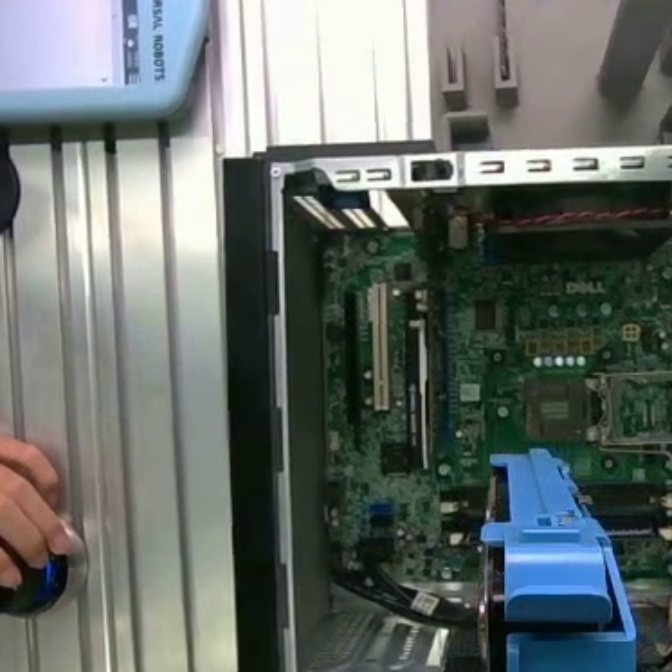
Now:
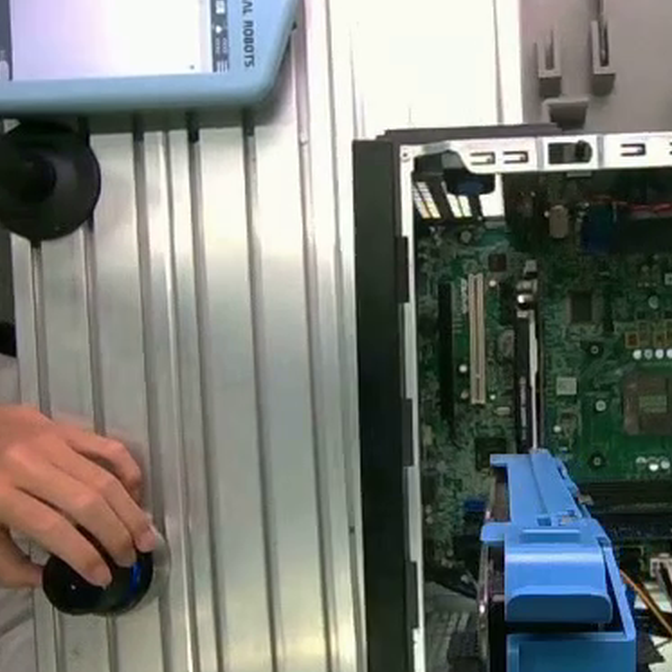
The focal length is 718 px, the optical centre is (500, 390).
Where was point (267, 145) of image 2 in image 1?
[183, 155]
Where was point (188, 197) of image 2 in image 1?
[105, 206]
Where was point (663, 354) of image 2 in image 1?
[563, 361]
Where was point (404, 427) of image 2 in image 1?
[274, 435]
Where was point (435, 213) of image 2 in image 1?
[337, 224]
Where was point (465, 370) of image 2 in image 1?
[370, 377]
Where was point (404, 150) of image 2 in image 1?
[275, 167]
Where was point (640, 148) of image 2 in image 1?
[499, 166]
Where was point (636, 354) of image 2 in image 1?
[537, 361]
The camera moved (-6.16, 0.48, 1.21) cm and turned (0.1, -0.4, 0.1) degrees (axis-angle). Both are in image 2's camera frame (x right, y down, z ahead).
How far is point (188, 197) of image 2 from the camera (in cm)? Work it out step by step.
In image 1: (105, 206)
Lens distortion: small
Without the rotation = (105, 206) rotated by (-0.1, 0.4, -0.1) degrees = (111, 209)
Disparity in x = 111 − 188 = -77 px
Pixels from centre = 111 − 500 = -389 px
Depth = (focal length × move right − pixels from centre × move ahead) ÷ disparity = (718 × (-6.16) − (-389) × 1.21) ÷ (-77) = (-4422.88 − (-470.69)) ÷ (-77) = -3952.19 ÷ (-77) = 51.3 cm
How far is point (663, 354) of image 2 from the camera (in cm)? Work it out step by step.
In image 1: (563, 361)
Lens distortion: small
Without the rotation = (563, 361) rotated by (-0.1, 0.4, -0.1) degrees = (568, 362)
Disparity in x = 568 − 663 = -95 px
Pixels from centre = 568 − 500 = 68 px
Depth = (focal length × move right − pixels from centre × move ahead) ÷ disparity = (718 × (-6.16) − 68 × 1.21) ÷ (-95) = (-4422.88 − 82.28) ÷ (-95) = -4505.16 ÷ (-95) = 47.4 cm
